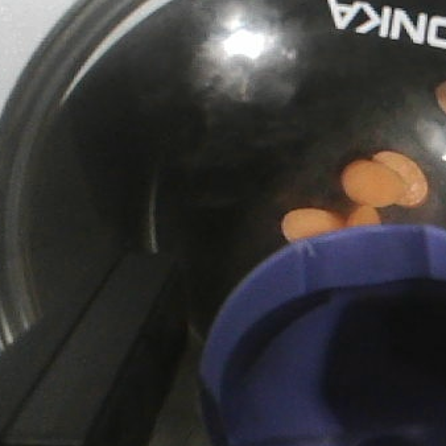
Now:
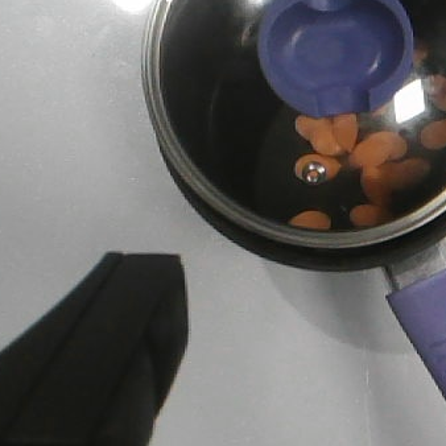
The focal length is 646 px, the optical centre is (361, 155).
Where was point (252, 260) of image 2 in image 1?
hidden
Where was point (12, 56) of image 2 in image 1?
out of view
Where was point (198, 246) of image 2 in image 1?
hidden
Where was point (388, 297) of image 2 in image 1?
out of view
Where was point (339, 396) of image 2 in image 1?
out of view
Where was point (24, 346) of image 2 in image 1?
on the gripper
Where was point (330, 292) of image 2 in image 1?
out of view
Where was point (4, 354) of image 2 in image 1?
on the gripper
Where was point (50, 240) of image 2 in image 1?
out of view
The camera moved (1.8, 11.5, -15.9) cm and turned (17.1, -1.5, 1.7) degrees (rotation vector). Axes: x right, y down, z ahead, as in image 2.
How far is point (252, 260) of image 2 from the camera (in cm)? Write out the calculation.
Same point in image 1: hidden, so can't triangulate
Depth ≈ 37.6 cm
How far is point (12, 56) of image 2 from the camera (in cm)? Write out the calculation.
Same point in image 1: out of view, so can't triangulate
Depth ≈ 39.3 cm
